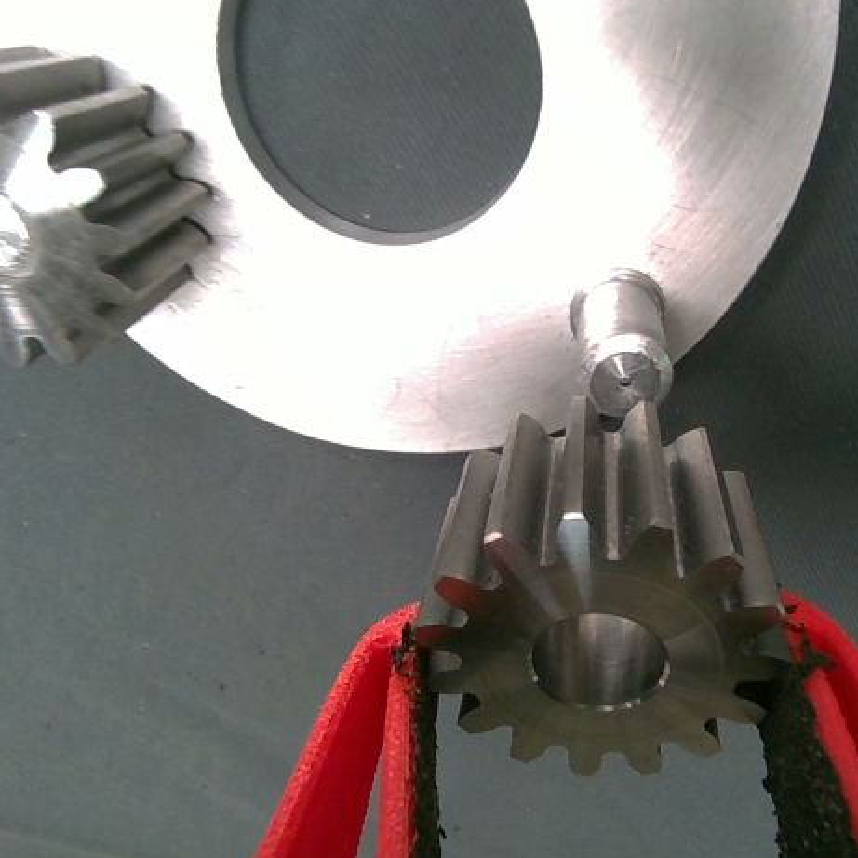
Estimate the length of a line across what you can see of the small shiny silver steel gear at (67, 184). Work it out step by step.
True size ≈ 4.3 cm
Endpoints: (67, 56), (67, 361)
Size in pixels = 361 − 56 = 305 px
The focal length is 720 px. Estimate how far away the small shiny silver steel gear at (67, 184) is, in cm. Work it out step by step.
Distance = focal length × true size ÷ size in pixels = 720 × 4.3 ÷ 305 = 10.2 cm
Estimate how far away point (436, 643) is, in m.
0.079
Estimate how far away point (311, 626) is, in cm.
18.2
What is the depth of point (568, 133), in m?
0.112
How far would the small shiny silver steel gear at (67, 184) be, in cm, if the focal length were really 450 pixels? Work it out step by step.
Distance = focal length × true size ÷ size in pixels = 450 × 4.3 ÷ 305 = 6.3 cm
